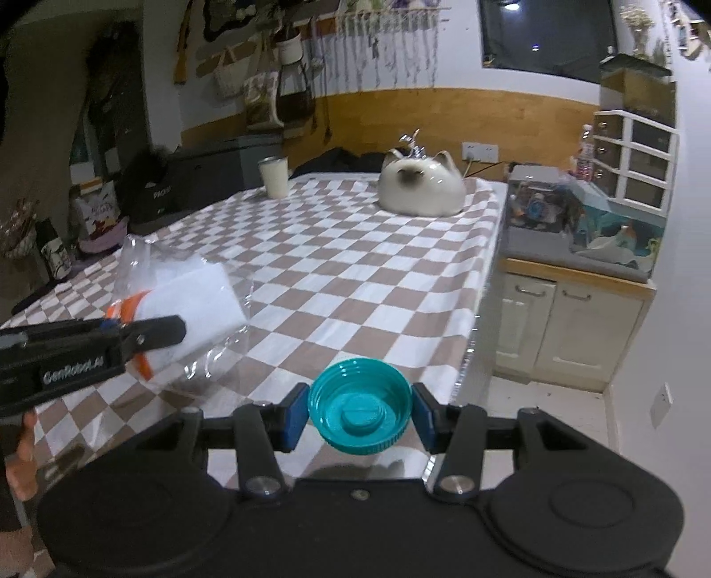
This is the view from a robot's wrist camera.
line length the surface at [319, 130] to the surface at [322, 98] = 0.2 m
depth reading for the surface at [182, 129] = 1.9 m
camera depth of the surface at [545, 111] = 1.1 m
